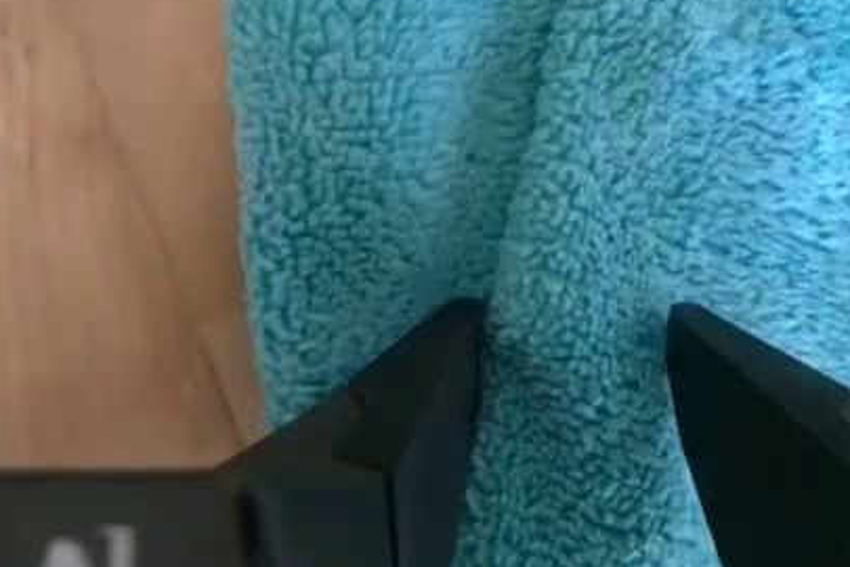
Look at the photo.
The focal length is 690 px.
Q1. How much should the end effector move right or left, up or down, and forward or back to get to the teal towel at (x=727, y=127) in cm?
A1. 2 centimetres to the right, 3 centimetres up, 2 centimetres forward.

